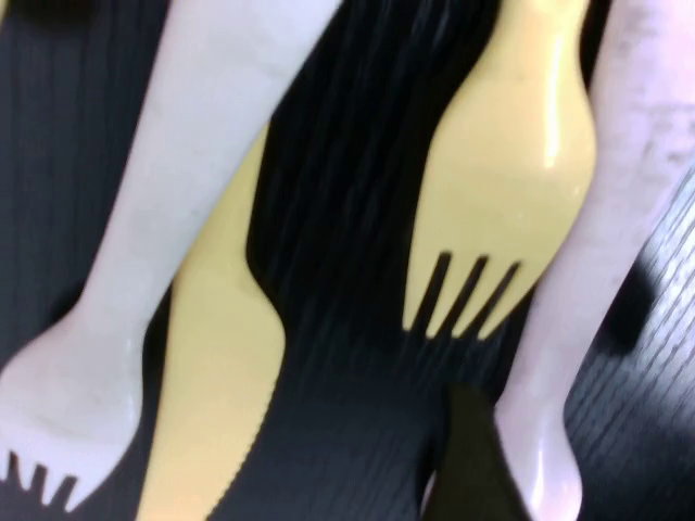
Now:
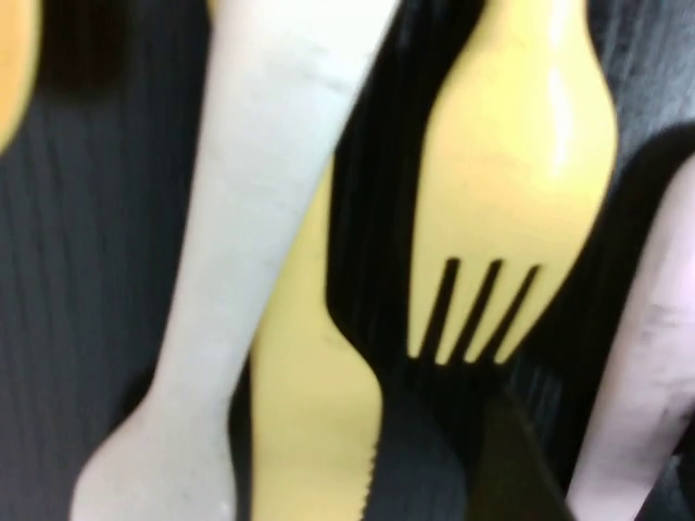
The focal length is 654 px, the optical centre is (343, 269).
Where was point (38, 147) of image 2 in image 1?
[5, 69]
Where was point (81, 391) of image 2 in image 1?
[18, 294]
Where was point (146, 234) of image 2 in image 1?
[92, 164]
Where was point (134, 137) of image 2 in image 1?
[92, 75]
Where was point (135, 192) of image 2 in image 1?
[87, 125]
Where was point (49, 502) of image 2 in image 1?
out of view
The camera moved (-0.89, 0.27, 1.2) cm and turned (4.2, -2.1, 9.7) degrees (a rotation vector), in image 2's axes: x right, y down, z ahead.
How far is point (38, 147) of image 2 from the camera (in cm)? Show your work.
In image 1: (5, 69)
Lens distortion: small
With the camera's turn undone = (5, 69) rotated by (-4.2, 2.1, -9.7) degrees = (16, 179)
Shift in y = 179 − 147 = 32 px
Pixels from centre = 179 − 269 = -90 px
Depth = (focal length × move down − pixels from centre × move ahead) / shift = (654 × 0.27 − (-90) × 1.2) / 32 = (176.58 − (-108)) / 32 = 284.58 / 32 = 8.9 cm
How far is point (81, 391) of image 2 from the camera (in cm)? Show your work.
In image 1: (18, 294)
Lens distortion: small
With the camera's turn undone = (18, 294) rotated by (-4.2, 2.1, -9.7) degrees = (57, 393)
Shift in x = 57 − 81 = -24 px
Pixels from centre = 57 − 343 = -286 px
Depth = (focal length × move right − pixels from centre × move ahead) / shift = (654 × (-0.89) − (-286) × 1.2) / (-24) = (-582.06 − (-343.2)) / (-24) = -238.86 / (-24) = 10.0 cm
